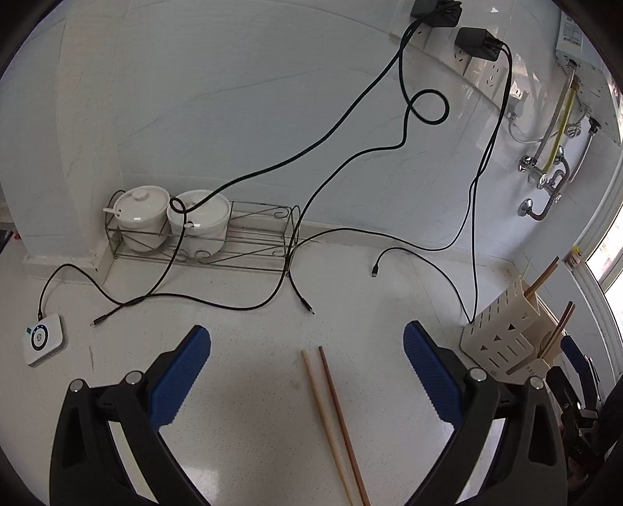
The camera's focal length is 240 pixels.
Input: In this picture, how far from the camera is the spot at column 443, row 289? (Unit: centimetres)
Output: 48.2 cm.
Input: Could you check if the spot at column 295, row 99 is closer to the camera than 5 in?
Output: No.
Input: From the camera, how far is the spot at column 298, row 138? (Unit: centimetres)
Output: 32.7 cm.
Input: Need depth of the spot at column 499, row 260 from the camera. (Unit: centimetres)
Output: 63.7 cm.
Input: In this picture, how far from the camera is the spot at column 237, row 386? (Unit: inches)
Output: 9.8 in.
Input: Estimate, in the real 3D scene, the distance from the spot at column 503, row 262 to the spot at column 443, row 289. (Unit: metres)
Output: 0.427 m.
